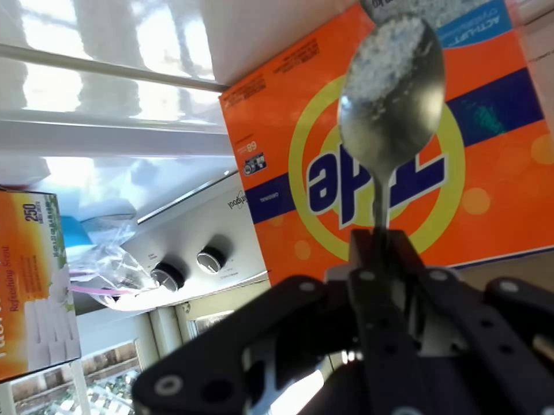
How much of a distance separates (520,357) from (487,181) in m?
0.17

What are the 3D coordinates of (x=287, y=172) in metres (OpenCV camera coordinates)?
(0.008, -0.027, 0.328)

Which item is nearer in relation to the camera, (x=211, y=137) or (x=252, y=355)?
(x=252, y=355)

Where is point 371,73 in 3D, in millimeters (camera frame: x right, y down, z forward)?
(32, -45, 141)

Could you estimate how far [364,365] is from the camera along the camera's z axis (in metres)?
0.08

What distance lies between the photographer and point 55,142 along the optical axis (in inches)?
15.38

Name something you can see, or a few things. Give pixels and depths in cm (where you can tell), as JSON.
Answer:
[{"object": "metal spoon", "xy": [395, 124], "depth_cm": 14.2}, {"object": "Kirkland fabric softener box", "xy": [3, 288], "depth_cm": 41.6}, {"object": "crumpled clear plastic bag", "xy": [115, 265]}]

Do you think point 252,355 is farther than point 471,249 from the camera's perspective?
No

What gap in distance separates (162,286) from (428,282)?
81.1 cm

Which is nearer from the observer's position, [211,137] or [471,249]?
[471,249]

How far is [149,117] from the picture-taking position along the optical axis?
386 millimetres

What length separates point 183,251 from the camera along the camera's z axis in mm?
803

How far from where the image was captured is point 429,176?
255 mm

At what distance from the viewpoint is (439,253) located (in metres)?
0.25

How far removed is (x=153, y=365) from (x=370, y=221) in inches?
8.42

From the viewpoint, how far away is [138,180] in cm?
57.8

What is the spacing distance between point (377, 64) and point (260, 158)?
0.690 feet

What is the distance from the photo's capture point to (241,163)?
0.36 metres
